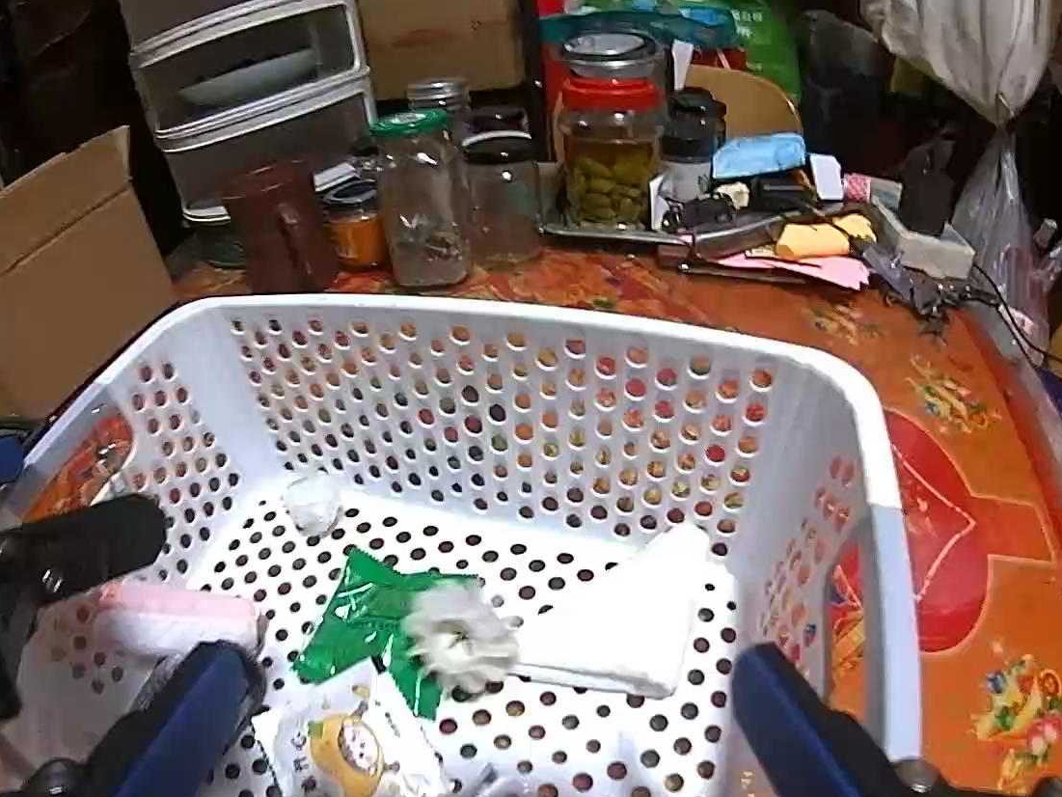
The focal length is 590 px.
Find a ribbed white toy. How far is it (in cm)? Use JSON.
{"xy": [460, 634], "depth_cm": 22.9}
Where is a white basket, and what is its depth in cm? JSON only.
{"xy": [870, 431], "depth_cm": 15.0}
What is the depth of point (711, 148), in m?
0.473
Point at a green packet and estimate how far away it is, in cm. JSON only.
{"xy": [368, 615], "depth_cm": 25.1}
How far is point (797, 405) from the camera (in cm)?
18.6
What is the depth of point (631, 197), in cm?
46.4
